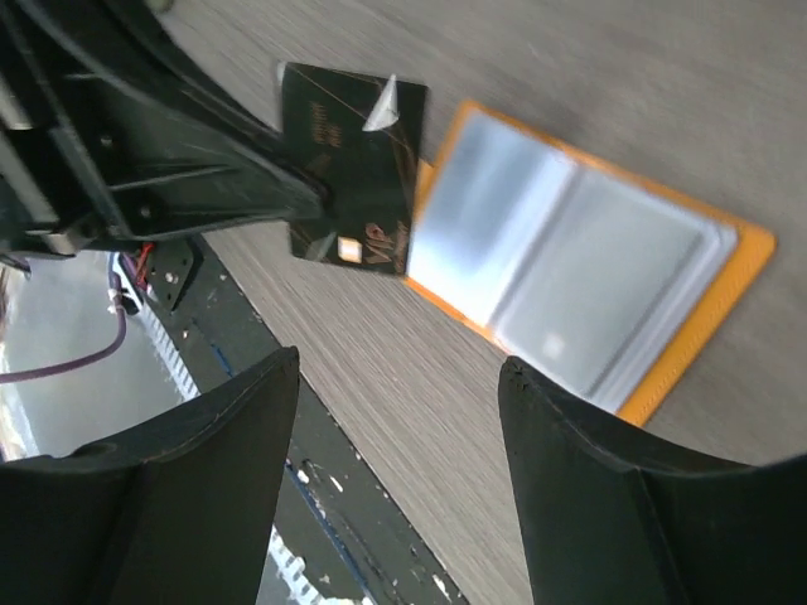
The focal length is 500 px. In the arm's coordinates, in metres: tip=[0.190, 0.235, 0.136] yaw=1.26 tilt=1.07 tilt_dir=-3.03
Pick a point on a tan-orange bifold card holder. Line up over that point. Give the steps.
Tan-orange bifold card holder: at (752, 251)
Spot straight below the gripper: (537, 350)
Offset right in the picture: about 0.086 m
Offset up in the picture: about 0.041 m
Picture right, in the arm's axes = (cos(yaw), sin(yaw)) = (cos(1.26), sin(1.26)) = (0.306, 0.952)
Picture up, in the arm's axes = (-sin(yaw), cos(yaw)) = (-0.952, 0.306)
Move = offset right * picture right + offset up * picture up = 0.086 * (0.306, 0.952) + 0.041 * (-0.952, 0.306) = (-0.013, 0.094) m
New position = tip + move = (0.190, 0.235) + (-0.013, 0.094) = (0.177, 0.329) m
Length of the move = sqrt((-0.013)^2 + 0.094^2) = 0.095 m
Lined up to begin with (within 0.02 m)? 0.095 >= 0.02, so no
